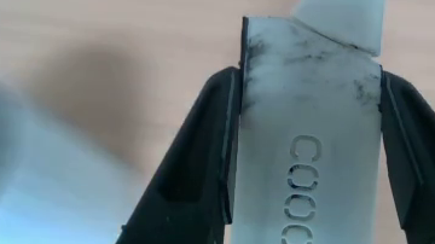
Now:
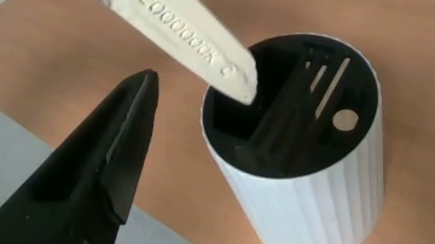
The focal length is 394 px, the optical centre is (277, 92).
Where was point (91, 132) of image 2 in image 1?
on the gripper
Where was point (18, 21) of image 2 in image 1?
out of view
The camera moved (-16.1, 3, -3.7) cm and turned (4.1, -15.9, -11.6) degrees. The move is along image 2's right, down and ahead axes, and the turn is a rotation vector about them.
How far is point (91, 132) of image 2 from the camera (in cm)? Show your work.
Match in image 1: it moves with the camera, so can't triangulate
Estimated depth ≈ 9.1 cm
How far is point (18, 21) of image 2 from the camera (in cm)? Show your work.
Match in image 1: out of view, so can't triangulate
Estimated depth ≈ 90.3 cm
